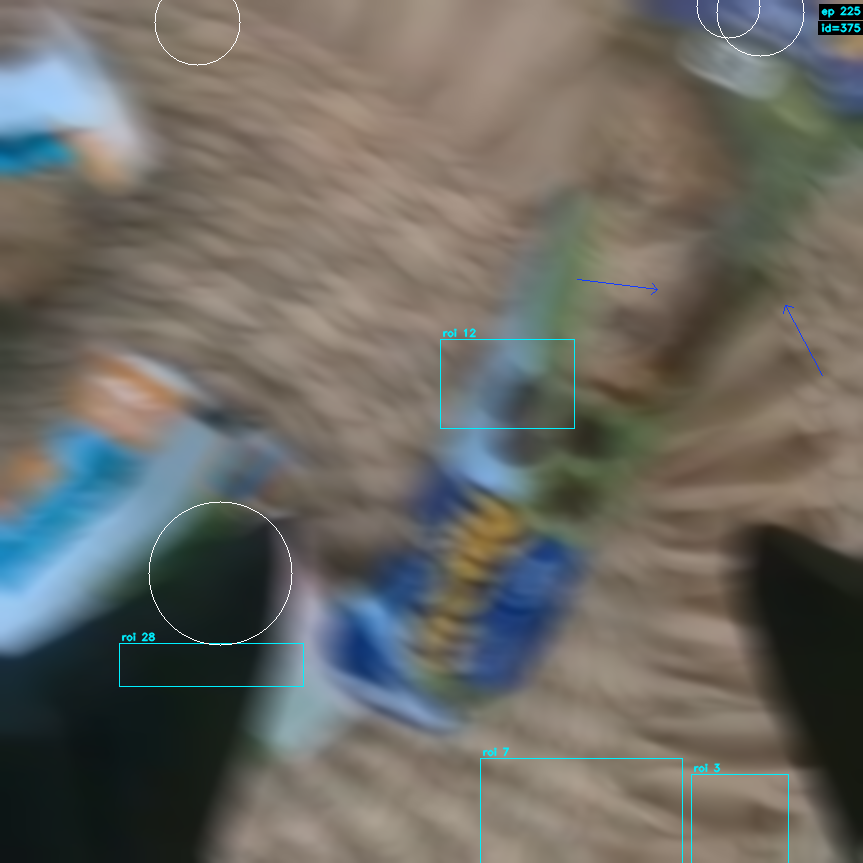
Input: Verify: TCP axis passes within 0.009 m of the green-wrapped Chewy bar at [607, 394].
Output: No
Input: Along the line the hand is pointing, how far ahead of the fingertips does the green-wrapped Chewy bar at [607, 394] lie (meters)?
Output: About 0.022 m
